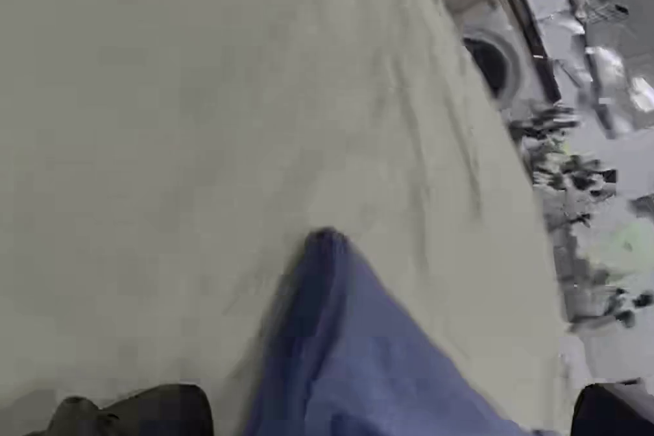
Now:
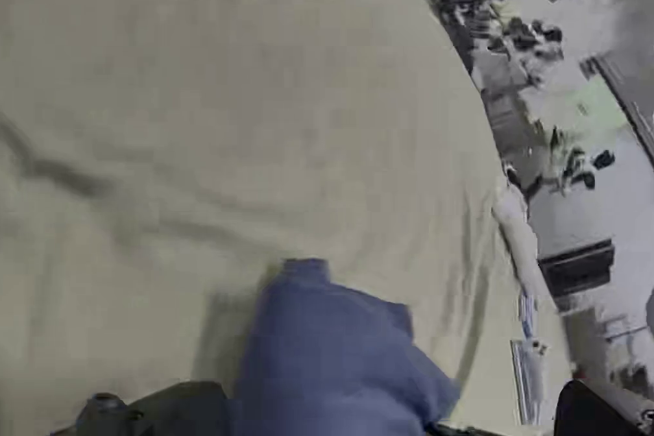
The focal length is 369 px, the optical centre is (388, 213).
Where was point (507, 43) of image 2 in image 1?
[566, 181]
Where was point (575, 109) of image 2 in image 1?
[622, 248]
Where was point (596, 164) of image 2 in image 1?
[637, 303]
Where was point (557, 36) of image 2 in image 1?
[612, 176]
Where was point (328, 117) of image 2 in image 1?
[510, 294]
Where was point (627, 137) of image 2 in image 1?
out of view
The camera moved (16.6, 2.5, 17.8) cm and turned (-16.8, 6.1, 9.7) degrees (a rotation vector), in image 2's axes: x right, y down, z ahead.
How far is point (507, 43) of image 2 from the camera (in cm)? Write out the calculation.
Same point in image 1: (566, 181)
Lens distortion: too large to triangulate
Depth by eye ≈ 419.6 cm
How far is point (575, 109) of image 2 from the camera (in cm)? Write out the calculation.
Same point in image 1: (622, 248)
Lens distortion: too large to triangulate
Depth by eye ≈ 502.2 cm
